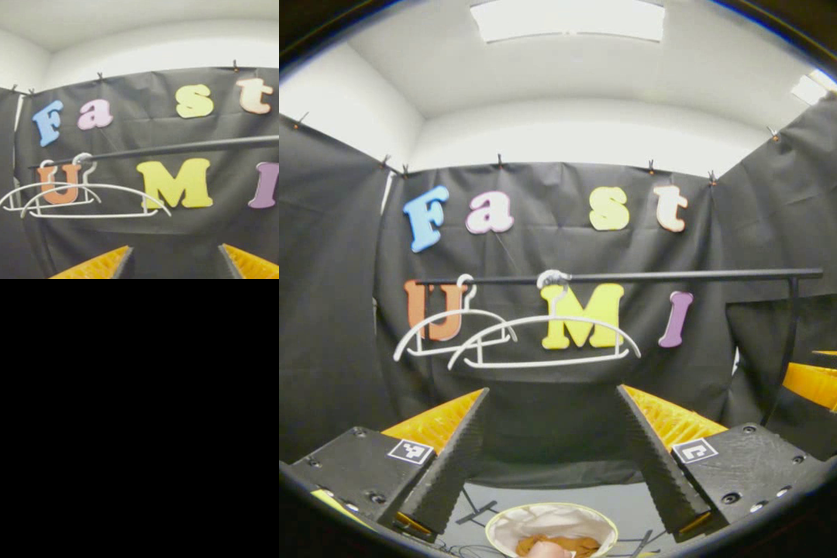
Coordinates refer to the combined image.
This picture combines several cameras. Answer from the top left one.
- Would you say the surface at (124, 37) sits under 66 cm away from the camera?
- No.
